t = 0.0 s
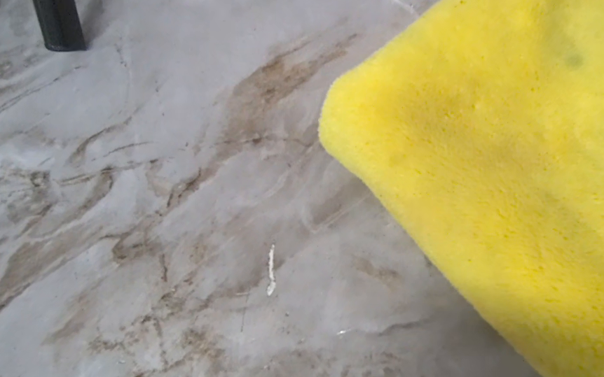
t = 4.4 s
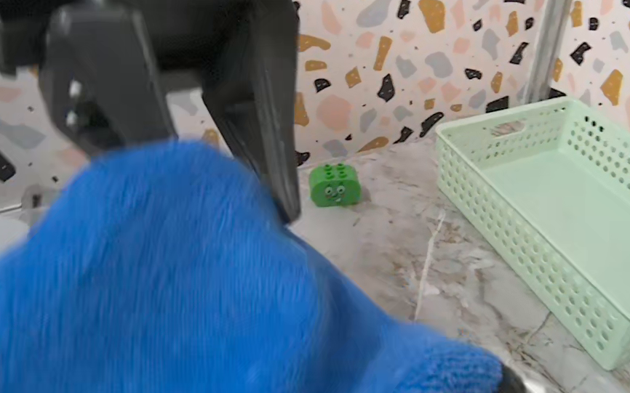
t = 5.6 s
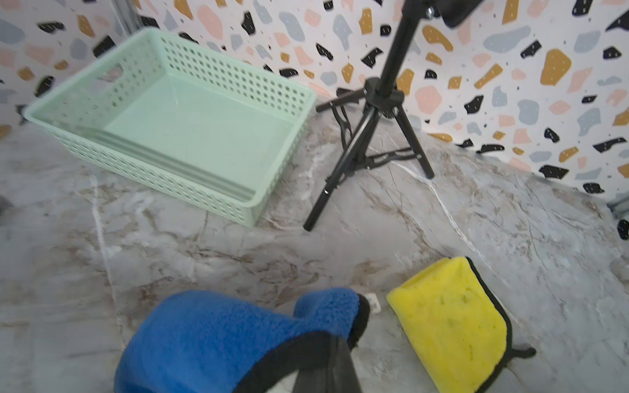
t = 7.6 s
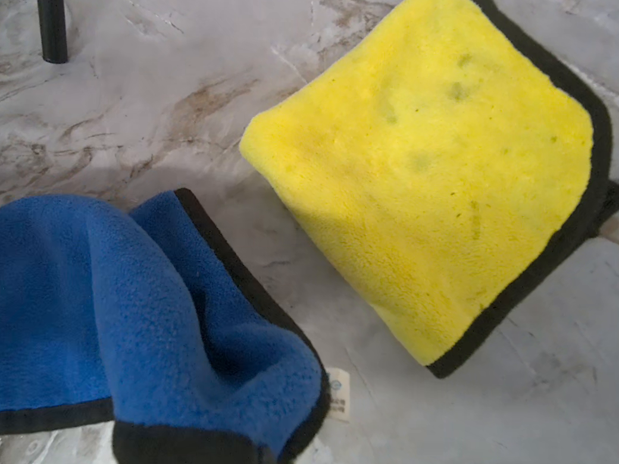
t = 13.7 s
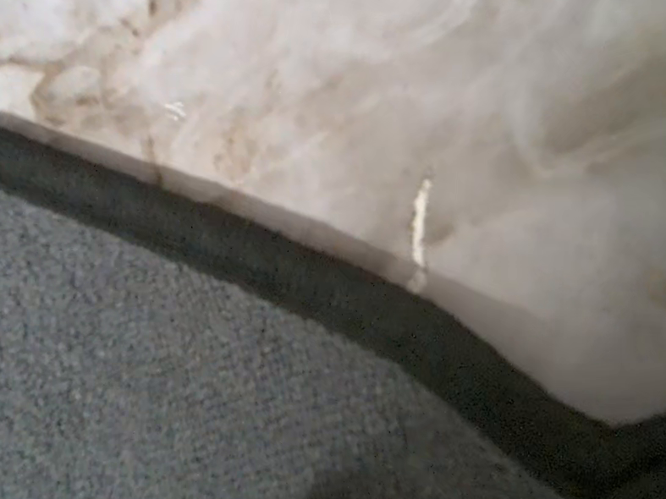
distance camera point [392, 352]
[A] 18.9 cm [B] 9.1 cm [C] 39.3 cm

[B] 9.1 cm

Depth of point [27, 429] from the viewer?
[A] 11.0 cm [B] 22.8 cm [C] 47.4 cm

[A] 11.0 cm

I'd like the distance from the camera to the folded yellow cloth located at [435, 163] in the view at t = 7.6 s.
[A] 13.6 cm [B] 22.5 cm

[B] 22.5 cm

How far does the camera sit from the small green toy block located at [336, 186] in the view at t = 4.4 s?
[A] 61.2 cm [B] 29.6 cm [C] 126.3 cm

[A] 61.2 cm

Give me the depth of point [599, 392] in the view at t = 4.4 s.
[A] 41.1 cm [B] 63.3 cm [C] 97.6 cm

[A] 41.1 cm

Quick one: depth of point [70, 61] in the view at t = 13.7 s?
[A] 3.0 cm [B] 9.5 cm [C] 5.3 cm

[B] 9.5 cm

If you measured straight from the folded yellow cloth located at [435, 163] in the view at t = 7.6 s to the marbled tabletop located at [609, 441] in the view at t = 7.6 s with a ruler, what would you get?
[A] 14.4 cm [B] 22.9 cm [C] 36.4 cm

[A] 14.4 cm

